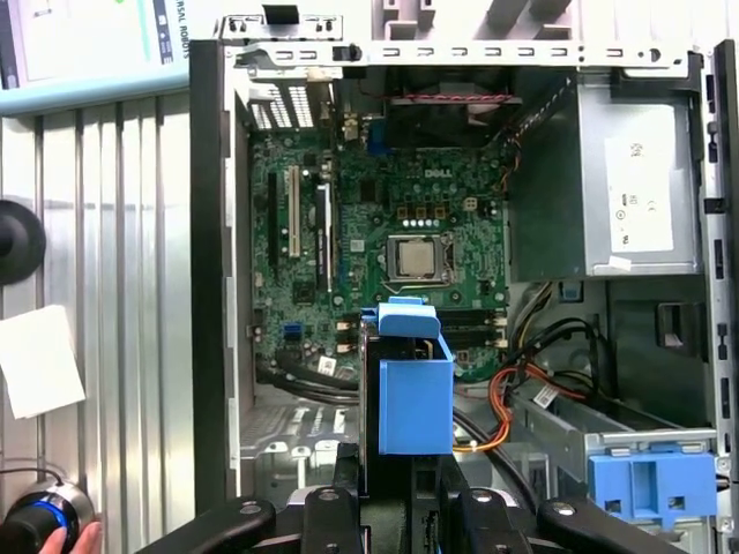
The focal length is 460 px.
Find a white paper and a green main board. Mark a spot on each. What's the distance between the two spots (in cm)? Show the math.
White paper: at (37, 354), depth ≈ 44.0 cm
Green main board: at (430, 193), depth ≈ 44.6 cm
Difference across the image ≈ 41.4 cm
Depth difference = 44.6 - 44.0 = 0.6 cm
Total distance = sqrt(difference across the image^2 + depth difference^2) = sqrt(41.4^2 + 0.6^2) = 41.4 cm
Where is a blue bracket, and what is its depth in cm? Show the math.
Location: (663, 487)
Edges: (591, 497), (715, 482)
Apparent size = sqrt((715 - 591)^2 + (497 - 482)^2) = 125 px
Real size ≈ 8.3 cm
Depth = focal length * real size / apparent size = 460 * 8.3 / 125 = 30.5 cm
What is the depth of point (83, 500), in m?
0.436
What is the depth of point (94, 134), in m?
0.453
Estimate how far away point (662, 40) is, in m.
0.480
